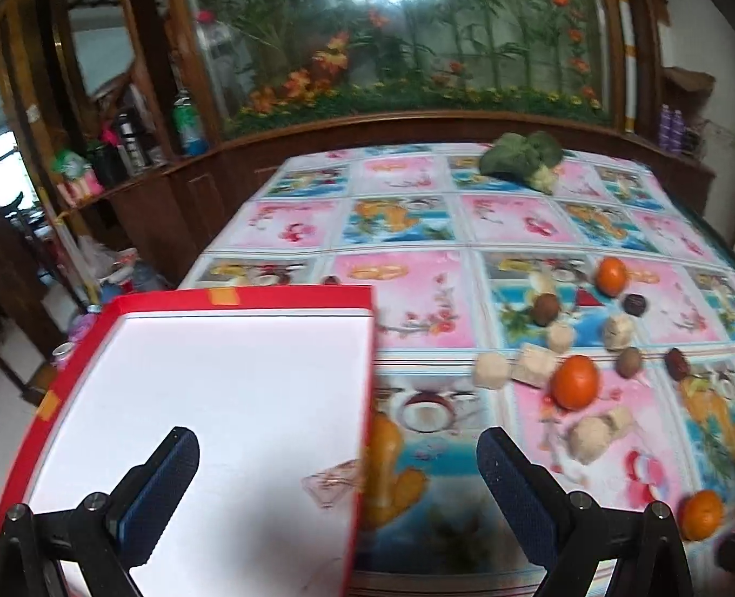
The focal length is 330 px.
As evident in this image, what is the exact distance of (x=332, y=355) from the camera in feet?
0.76

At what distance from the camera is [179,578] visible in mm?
107

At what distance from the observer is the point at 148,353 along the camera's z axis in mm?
240

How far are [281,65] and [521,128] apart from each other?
988 mm

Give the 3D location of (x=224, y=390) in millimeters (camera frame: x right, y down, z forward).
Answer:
(-99, 63, 209)

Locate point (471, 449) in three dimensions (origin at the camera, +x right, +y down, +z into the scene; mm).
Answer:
(61, 84, 170)

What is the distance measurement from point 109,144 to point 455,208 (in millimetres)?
1663

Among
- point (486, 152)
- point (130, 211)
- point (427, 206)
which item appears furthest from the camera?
point (130, 211)

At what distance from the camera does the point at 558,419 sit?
17.5 centimetres

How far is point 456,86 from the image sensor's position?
112.1 centimetres

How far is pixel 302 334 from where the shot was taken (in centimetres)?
24.9

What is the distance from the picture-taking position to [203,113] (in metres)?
1.15

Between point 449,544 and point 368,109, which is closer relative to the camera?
point 449,544

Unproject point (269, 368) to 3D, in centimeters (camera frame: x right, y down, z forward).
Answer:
(-6.8, 4.9, 22.4)

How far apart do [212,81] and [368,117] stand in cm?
71.4

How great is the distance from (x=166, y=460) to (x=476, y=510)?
0.15m

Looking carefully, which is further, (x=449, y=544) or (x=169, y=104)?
(x=169, y=104)

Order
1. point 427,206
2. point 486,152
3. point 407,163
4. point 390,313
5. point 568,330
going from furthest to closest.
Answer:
point 407,163 → point 486,152 → point 427,206 → point 390,313 → point 568,330

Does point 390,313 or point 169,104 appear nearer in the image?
point 390,313

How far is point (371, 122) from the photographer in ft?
3.85

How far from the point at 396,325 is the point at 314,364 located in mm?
71

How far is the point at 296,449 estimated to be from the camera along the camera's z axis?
0.17 metres

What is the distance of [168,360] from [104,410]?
72mm
